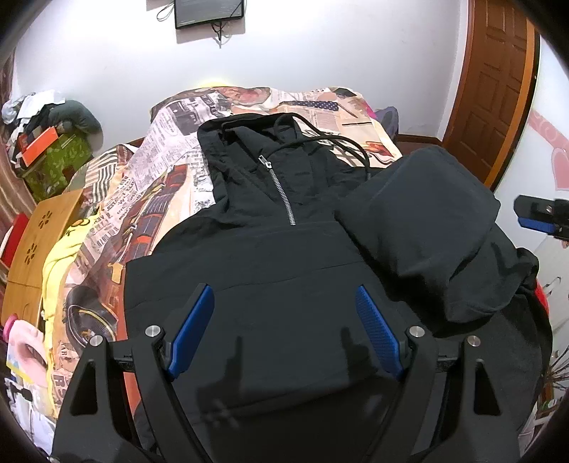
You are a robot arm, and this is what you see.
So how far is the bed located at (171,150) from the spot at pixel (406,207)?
Somewhere around 48.6 centimetres.
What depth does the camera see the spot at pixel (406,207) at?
About 19.3 centimetres.
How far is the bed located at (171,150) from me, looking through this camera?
43.7 centimetres.
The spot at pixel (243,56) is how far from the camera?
The depth is 100.1 centimetres.
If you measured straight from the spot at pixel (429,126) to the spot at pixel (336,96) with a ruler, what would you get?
167.4 centimetres
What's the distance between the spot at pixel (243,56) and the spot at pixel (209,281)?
It comes to 135.9 centimetres.
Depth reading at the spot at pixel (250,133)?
About 34.7 centimetres.
